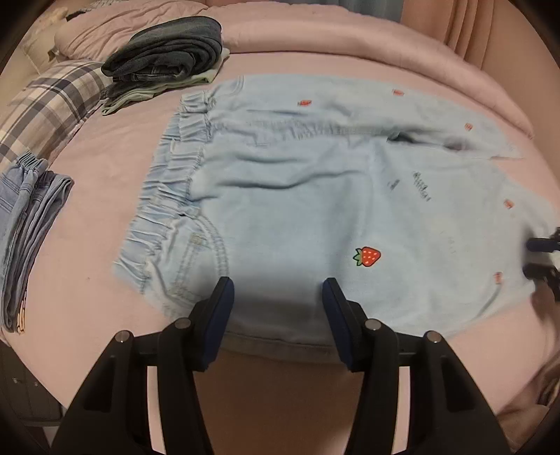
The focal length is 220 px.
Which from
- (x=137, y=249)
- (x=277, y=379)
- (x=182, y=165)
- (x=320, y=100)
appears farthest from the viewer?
(x=320, y=100)

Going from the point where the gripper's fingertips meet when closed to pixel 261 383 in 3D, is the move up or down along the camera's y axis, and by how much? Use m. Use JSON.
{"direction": "down", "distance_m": 0.047}

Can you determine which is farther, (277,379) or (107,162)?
(107,162)

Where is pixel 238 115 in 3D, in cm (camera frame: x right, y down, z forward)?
(-4.6, -12.5, 21.2)

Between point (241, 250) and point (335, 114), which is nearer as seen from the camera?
point (241, 250)

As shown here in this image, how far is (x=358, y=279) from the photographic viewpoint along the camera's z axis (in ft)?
0.396

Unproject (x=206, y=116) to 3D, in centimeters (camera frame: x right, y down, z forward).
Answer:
(-8.3, -12.7, 21.0)

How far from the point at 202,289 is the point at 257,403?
2.89 inches

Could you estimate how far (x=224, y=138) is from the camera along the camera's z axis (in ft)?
0.621

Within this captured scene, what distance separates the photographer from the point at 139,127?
21.6cm

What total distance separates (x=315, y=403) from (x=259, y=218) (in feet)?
0.394

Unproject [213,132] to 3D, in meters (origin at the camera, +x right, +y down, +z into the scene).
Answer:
(-0.067, -0.097, 0.195)

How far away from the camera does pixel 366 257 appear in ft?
0.420

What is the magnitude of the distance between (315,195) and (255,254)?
62mm

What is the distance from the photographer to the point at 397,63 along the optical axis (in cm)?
35.1

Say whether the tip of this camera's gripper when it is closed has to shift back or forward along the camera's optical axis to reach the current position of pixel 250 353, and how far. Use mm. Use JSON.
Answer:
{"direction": "back", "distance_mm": 31}

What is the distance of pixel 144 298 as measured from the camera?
113 mm

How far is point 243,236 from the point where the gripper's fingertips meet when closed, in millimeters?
38

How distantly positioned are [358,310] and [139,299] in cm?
12.9

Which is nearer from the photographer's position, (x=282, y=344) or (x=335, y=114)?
(x=282, y=344)

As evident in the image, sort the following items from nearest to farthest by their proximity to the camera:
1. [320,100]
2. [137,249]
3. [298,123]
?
[137,249], [298,123], [320,100]

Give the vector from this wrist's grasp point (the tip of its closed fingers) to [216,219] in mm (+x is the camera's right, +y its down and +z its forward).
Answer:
(-44, -41, 12)

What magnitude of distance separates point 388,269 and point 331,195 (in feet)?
0.218

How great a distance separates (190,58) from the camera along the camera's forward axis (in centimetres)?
23.3

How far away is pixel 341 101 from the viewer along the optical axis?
23.3cm

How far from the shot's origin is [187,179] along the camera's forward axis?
0.534 feet

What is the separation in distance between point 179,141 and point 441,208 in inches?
10.09
